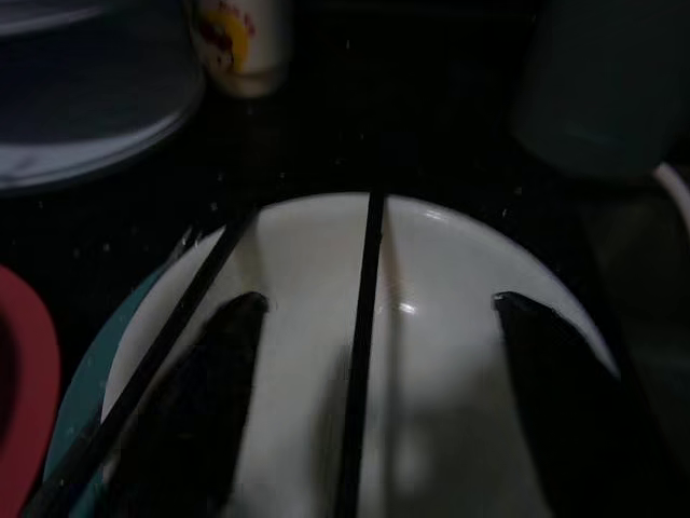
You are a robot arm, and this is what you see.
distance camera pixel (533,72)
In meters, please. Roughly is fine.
0.30 metres
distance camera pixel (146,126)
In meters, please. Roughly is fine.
0.29 metres
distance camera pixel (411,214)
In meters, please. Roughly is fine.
0.18 metres
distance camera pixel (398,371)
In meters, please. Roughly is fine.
0.18 metres
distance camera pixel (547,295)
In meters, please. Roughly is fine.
0.15 metres
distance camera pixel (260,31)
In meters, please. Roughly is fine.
0.30 metres
